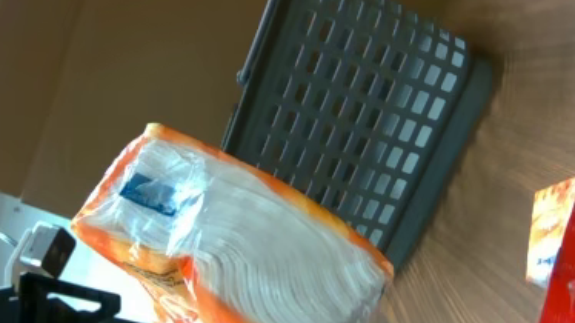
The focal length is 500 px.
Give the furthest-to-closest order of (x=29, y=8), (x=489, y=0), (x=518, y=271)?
(x=29, y=8) → (x=489, y=0) → (x=518, y=271)

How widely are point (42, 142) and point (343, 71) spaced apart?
625mm

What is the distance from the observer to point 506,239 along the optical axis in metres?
0.454

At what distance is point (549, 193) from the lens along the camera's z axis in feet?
1.243

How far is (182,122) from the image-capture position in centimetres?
93.0

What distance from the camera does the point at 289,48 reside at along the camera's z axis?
543 mm

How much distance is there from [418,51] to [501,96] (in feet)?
0.343

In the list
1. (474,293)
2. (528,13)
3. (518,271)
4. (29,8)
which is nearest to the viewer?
(518,271)

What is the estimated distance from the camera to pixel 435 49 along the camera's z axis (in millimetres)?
572

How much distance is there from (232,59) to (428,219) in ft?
1.564

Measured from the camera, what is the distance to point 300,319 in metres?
0.071

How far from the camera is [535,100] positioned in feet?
1.587

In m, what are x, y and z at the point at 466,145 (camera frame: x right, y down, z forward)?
(0.214, -0.019, 0.594)

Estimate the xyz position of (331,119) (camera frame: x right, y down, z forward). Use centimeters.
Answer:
(5.0, -4.8, 57.6)

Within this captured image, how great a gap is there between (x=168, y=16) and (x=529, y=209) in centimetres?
69.0

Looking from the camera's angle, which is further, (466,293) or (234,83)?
(234,83)

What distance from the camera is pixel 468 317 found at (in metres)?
0.470

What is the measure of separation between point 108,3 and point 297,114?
1.643 feet

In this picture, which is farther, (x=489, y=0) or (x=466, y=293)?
(x=489, y=0)

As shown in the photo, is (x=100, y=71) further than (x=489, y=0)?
Yes

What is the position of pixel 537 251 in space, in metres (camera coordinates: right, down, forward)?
(0.185, 0.067, 0.365)

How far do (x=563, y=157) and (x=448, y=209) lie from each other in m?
0.181

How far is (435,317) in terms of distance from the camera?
20.72 inches
